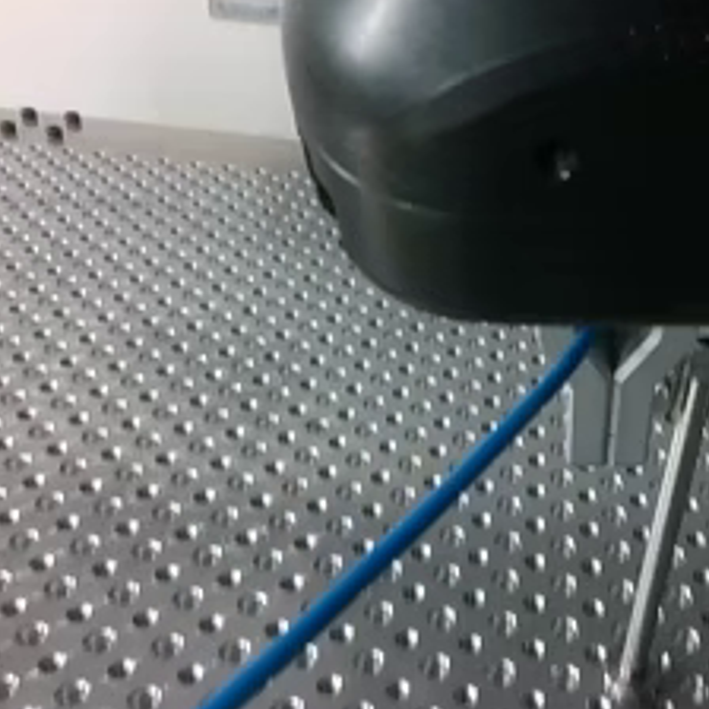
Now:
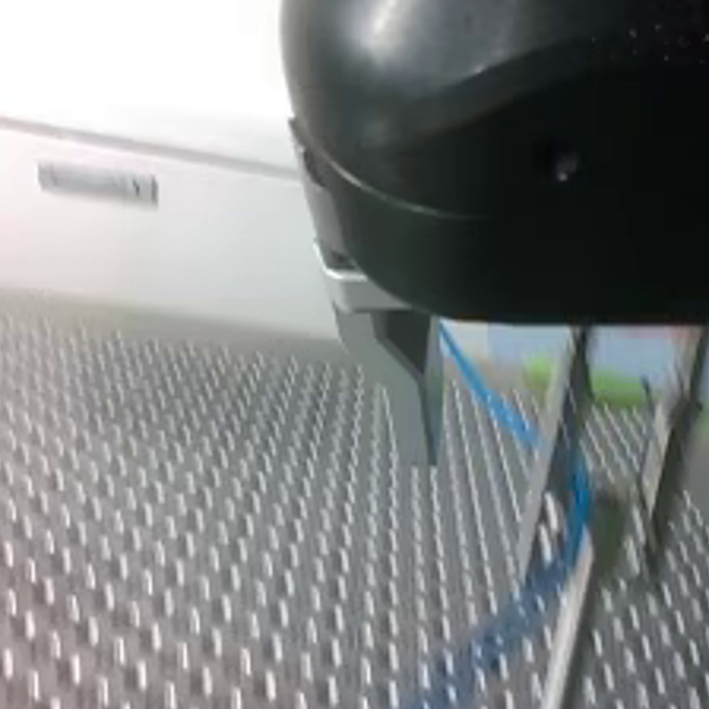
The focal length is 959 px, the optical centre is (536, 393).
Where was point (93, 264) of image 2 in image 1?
[264, 93]
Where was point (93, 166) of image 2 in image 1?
out of view
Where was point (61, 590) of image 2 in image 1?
[260, 400]
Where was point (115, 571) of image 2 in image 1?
[303, 384]
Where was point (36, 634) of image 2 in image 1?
[244, 437]
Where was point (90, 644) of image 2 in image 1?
[287, 445]
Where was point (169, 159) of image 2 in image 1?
out of view
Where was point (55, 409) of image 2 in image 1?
[242, 242]
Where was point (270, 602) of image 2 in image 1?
[433, 411]
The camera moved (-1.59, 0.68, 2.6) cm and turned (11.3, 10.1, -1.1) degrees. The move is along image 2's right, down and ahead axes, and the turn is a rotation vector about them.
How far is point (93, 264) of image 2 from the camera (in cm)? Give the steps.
In image 1: (264, 93)
Lens distortion: small
Without the rotation = (264, 93) rotated by (-11.3, -10.1, 1.1) degrees = (90, 272)
Parallax in y = 272 − 264 = 8 px, too small to triangulate
Depth ≈ 106.6 cm
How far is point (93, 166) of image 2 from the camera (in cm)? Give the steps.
In image 1: out of view, so can't triangulate
Depth ≈ 104.2 cm
